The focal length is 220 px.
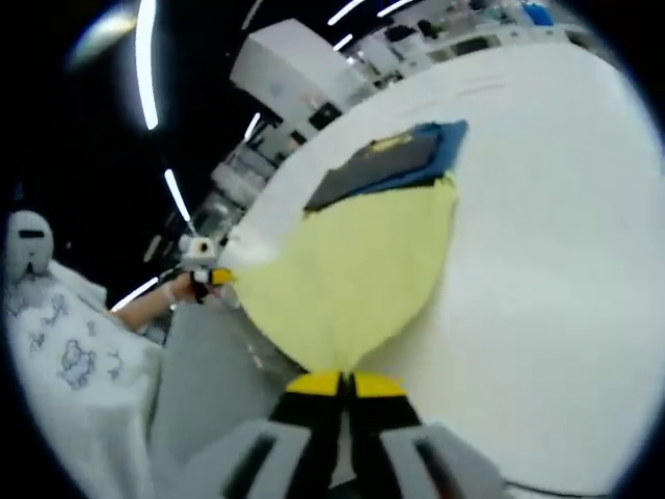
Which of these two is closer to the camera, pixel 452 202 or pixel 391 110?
pixel 452 202

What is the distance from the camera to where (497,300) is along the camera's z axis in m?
0.123

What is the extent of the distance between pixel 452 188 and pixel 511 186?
0.069m

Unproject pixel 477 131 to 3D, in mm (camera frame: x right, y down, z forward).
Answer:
(189, -193, 216)

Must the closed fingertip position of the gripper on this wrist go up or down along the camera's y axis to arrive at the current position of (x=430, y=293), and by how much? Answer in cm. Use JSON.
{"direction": "up", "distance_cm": 3.5}

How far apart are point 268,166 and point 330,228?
5.955m

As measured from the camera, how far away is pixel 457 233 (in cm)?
17.6

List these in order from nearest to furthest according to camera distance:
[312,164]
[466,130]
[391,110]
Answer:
[466,130], [391,110], [312,164]

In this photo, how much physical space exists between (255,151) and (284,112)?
2.853 meters

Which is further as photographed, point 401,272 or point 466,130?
point 466,130

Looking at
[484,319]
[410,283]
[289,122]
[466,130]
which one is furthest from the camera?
[289,122]

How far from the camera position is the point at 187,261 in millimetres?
380

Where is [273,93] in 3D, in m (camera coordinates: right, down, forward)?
(-0.994, -2.557, 2.275)

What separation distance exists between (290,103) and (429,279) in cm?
336.6

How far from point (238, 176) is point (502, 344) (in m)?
6.232

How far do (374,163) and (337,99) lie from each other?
270.2 centimetres

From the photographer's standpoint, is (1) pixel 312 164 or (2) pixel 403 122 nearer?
(2) pixel 403 122

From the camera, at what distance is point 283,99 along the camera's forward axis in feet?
7.717

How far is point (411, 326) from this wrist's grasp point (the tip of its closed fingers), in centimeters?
5.8

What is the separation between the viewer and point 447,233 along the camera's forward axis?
0.603ft

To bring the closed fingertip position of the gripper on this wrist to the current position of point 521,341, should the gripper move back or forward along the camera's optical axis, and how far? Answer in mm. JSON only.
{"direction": "back", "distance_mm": 31}

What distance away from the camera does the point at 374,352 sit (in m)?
0.172

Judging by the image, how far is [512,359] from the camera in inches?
3.77

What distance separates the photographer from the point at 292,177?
36.87 inches

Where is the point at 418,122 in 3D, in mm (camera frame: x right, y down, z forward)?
(155, -302, 353)

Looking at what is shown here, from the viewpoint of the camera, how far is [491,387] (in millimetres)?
96

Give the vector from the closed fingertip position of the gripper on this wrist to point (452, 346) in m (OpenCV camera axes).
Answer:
(0.065, -0.001, 0.004)
